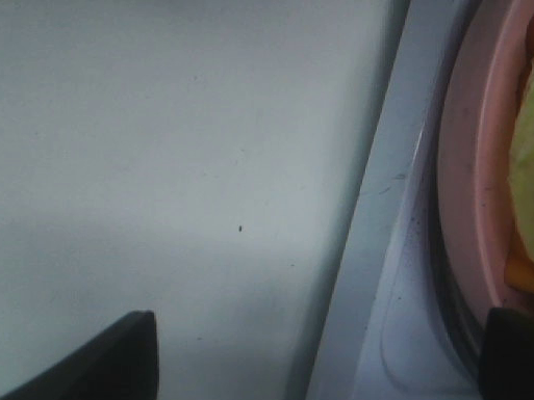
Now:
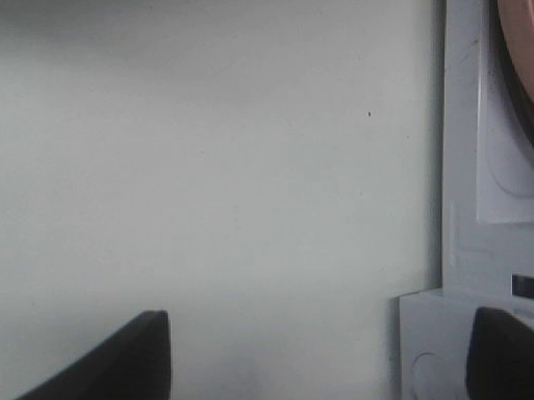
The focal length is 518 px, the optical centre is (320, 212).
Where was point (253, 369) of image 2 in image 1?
out of view
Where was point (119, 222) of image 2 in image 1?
out of view
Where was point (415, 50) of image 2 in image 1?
[332, 152]
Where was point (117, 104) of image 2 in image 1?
out of view
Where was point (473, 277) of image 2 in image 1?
out of view
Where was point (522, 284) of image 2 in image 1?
out of view
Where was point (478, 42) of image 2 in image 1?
[405, 180]
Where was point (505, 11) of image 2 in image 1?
[450, 152]
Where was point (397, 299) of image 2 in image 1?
out of view
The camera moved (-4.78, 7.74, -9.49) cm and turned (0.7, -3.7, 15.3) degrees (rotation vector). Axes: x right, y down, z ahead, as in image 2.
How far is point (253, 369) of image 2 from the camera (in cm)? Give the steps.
Same point in image 1: out of view, so can't triangulate
Estimated depth: about 28.7 cm
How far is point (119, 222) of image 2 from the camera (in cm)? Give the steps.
Same point in image 1: out of view, so can't triangulate
Estimated depth: about 25.1 cm
